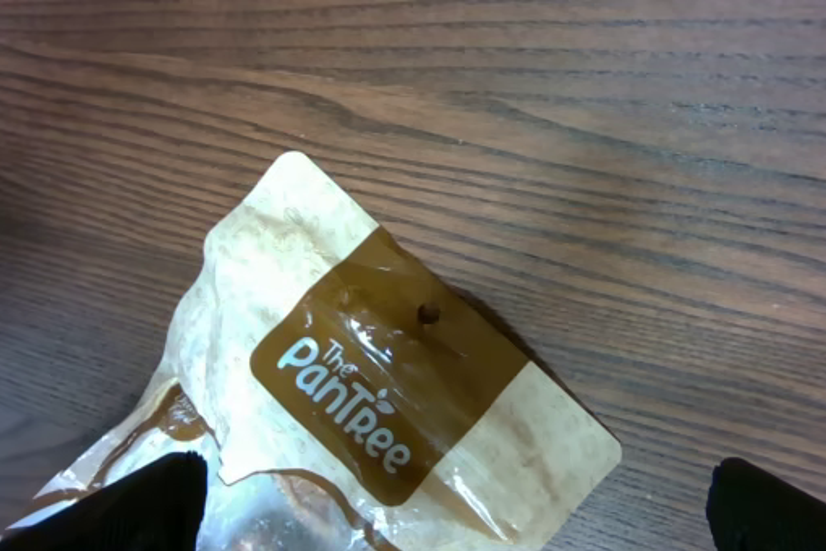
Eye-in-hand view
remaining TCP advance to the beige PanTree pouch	5.9 cm
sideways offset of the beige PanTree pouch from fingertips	left 1.8 cm
